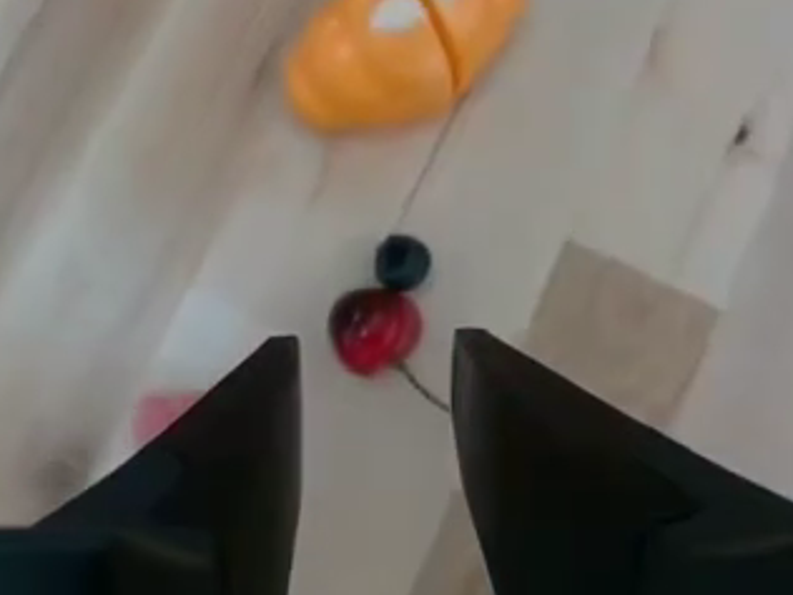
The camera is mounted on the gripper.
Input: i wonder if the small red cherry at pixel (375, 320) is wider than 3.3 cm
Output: no
